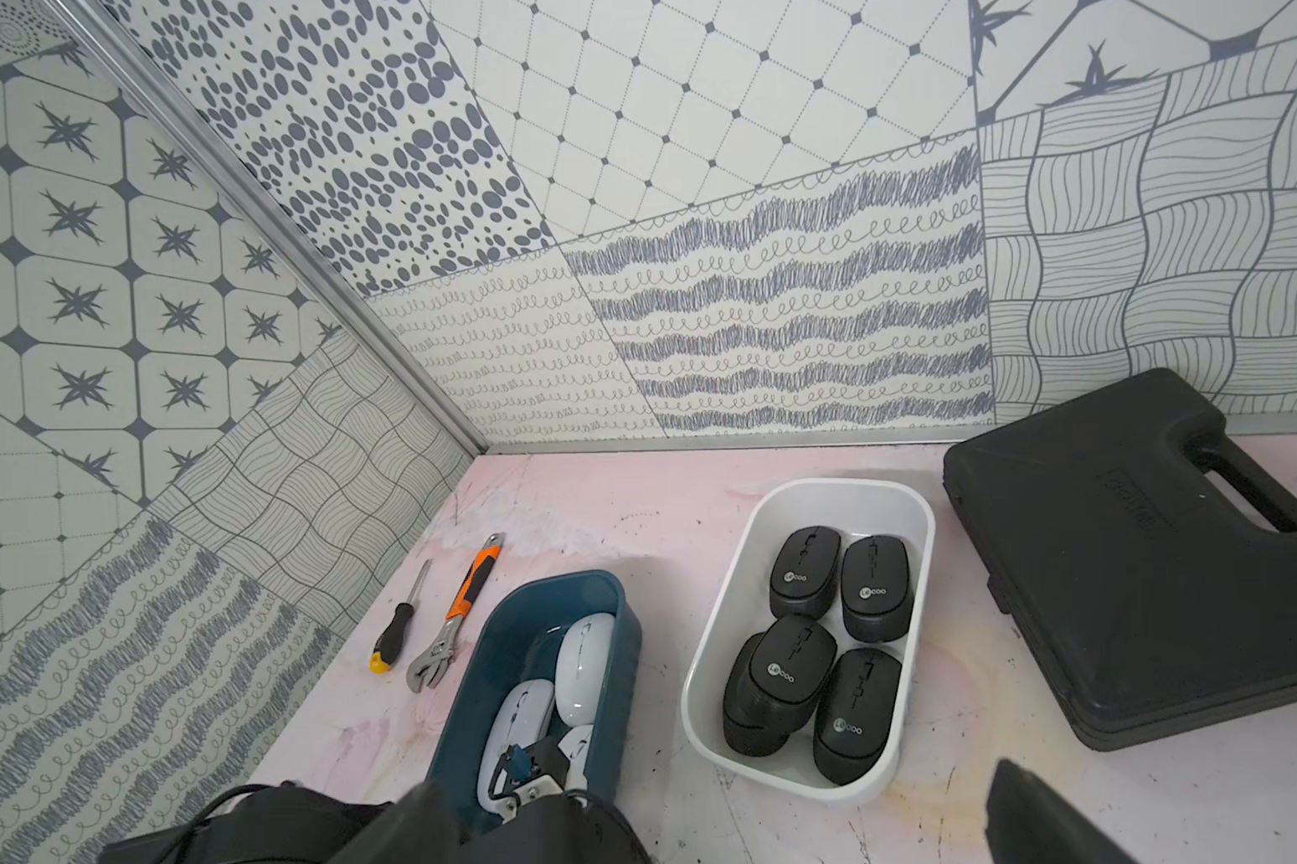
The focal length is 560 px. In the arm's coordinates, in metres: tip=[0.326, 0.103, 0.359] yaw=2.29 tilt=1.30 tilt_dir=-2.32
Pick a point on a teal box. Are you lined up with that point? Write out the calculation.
Teal box: at (618, 655)
Where the gripper would land if lowered straight down: below the picture
Offset right in the picture: about -0.204 m
Offset up in the picture: about 0.235 m
Picture right, in the arm's axes = (cos(yaw), sin(yaw)) = (cos(2.29), sin(2.29)) = (-0.659, 0.752)
Picture up, in the arm's axes = (-sin(yaw), cos(yaw)) = (-0.752, -0.659)
Move = offset right * picture right + offset up * picture up = -0.204 * (-0.659, 0.752) + 0.235 * (-0.752, -0.659) = (-0.042, -0.308) m
New position = tip + move = (0.326, 0.103) + (-0.042, -0.308) = (0.284, -0.205) m
Distance to move = sqrt((-0.042)^2 + (-0.308)^2) = 0.311 m
Lined up (within 0.02 m)? 0.311 >= 0.02, so no
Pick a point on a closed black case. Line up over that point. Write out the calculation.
Closed black case: at (1180, 558)
Where the gripper would land if lowered straight down: below the picture
Offset right in the picture: about 0.212 m
Offset up in the picture: about 0.198 m
Picture right, in the arm's axes = (cos(yaw), sin(yaw)) = (cos(2.29), sin(2.29)) = (-0.659, 0.752)
Picture up, in the arm's axes = (-sin(yaw), cos(yaw)) = (-0.752, -0.659)
Move = offset right * picture right + offset up * picture up = 0.212 * (-0.659, 0.752) + 0.198 * (-0.752, -0.659) = (-0.289, 0.029) m
New position = tip + move = (0.326, 0.103) + (-0.289, 0.029) = (0.037, 0.132) m
Distance to move = sqrt((-0.289)^2 + 0.029^2) = 0.290 m
Lined up already (within 0.02 m)? 0.290 >= 0.02, so no
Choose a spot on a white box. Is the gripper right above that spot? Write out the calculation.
White box: at (842, 492)
Where the gripper would land if lowered straight down: below the picture
Offset right in the picture: about 0.016 m
Offset up in the picture: about 0.337 m
Picture right, in the arm's axes = (cos(yaw), sin(yaw)) = (cos(2.29), sin(2.29)) = (-0.659, 0.752)
Picture up, in the arm's axes = (-sin(yaw), cos(yaw)) = (-0.752, -0.659)
Move = offset right * picture right + offset up * picture up = 0.016 * (-0.659, 0.752) + 0.337 * (-0.752, -0.659) = (-0.264, -0.210) m
New position = tip + move = (0.326, 0.103) + (-0.264, -0.210) = (0.062, -0.107) m
Distance to move = sqrt((-0.264)^2 + (-0.210)^2) = 0.337 m
Lined up (within 0.02 m)? 0.337 >= 0.02, so no
